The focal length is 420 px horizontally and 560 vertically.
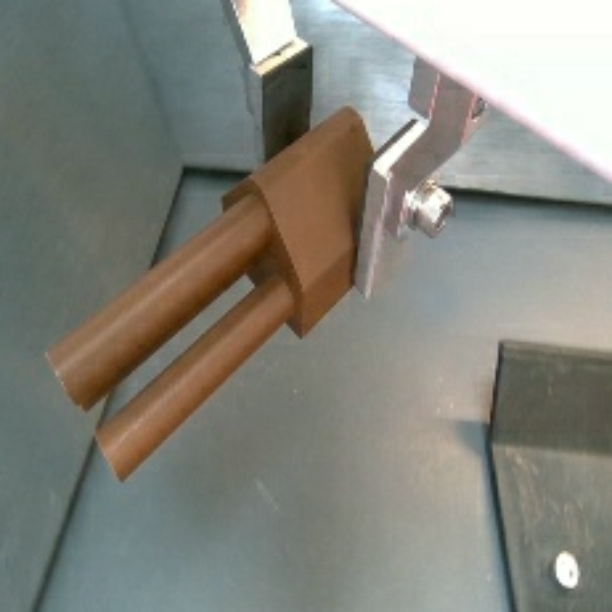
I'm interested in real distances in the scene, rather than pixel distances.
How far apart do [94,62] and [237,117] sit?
0.320 feet

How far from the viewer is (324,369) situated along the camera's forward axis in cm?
24.2

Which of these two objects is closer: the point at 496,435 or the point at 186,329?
the point at 496,435

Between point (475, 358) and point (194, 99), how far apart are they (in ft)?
0.780

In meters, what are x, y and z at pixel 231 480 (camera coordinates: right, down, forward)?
(-0.038, 0.066, 0.209)

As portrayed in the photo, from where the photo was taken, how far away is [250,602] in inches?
7.23

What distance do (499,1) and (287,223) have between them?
0.071m

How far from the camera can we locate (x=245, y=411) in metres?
0.228

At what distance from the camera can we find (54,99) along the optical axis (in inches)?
9.38

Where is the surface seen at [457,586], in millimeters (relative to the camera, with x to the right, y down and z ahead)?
(69, 96, 189)

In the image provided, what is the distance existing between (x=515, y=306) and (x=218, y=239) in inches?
8.57

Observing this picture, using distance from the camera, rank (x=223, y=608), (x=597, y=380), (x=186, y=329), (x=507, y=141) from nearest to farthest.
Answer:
(x=223, y=608)
(x=597, y=380)
(x=186, y=329)
(x=507, y=141)

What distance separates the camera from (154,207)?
0.280 meters

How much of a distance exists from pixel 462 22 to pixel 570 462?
0.201m

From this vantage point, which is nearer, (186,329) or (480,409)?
(480,409)

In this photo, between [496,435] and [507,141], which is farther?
[507,141]

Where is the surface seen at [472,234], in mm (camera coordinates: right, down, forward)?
(119, -38, 296)

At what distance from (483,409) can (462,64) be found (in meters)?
0.190

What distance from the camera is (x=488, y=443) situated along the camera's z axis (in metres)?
0.219

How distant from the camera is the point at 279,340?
0.820ft

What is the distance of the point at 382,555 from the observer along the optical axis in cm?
19.5

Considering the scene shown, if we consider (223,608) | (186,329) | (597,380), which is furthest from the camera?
(186,329)

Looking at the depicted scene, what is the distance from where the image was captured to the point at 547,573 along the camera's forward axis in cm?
18.6
